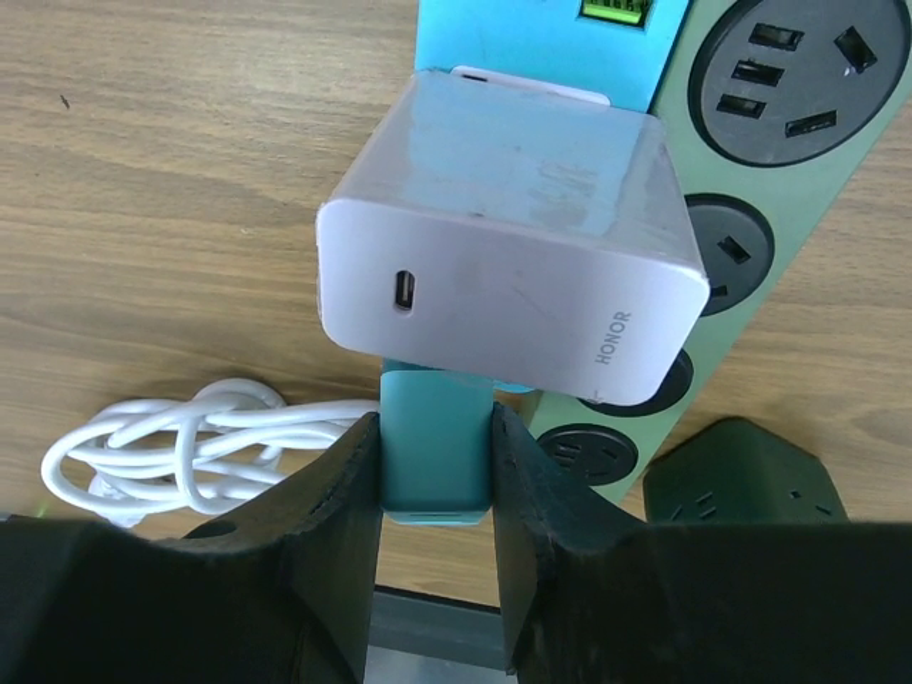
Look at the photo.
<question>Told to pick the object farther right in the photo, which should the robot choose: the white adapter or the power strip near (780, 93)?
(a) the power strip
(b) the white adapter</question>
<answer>a</answer>
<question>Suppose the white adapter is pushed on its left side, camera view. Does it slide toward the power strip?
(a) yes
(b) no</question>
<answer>a</answer>
